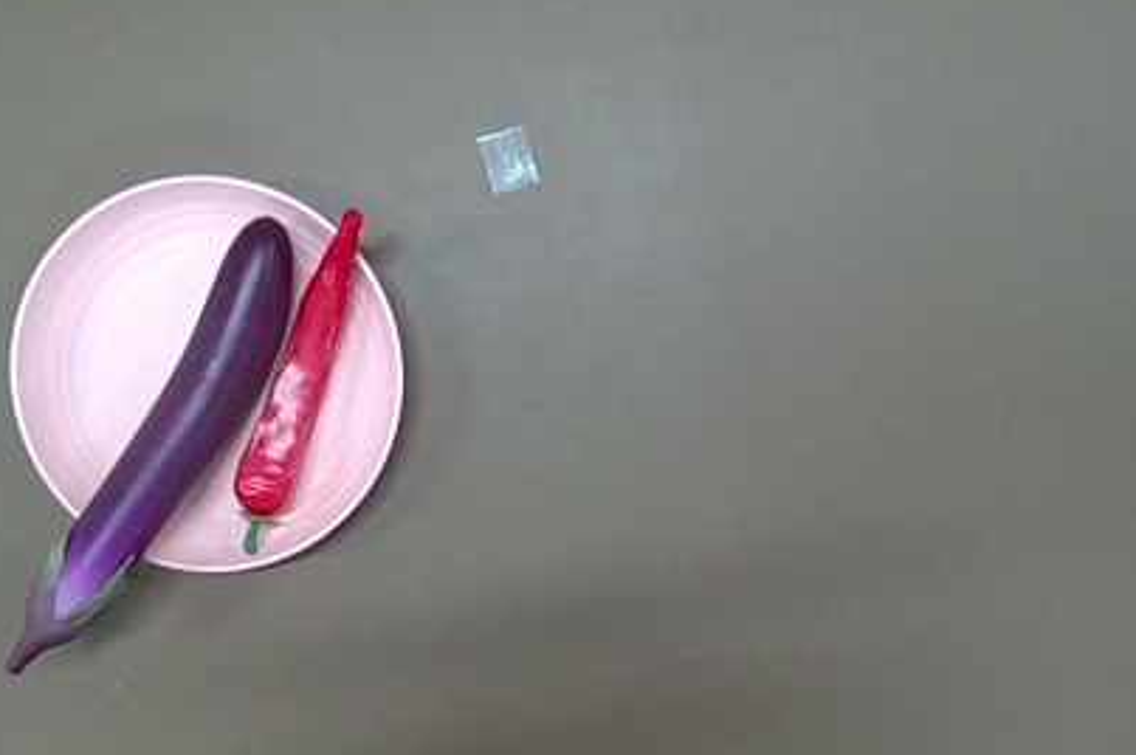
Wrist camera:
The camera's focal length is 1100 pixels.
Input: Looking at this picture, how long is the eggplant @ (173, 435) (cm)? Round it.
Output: Approx. 22 cm
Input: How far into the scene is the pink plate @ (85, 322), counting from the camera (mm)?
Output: Approx. 559 mm
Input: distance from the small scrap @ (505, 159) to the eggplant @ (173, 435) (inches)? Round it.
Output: Approx. 8 in
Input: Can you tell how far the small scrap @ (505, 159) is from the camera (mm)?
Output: Approx. 556 mm
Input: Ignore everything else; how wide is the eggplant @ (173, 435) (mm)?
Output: Approx. 37 mm
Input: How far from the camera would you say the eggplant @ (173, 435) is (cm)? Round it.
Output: Approx. 53 cm
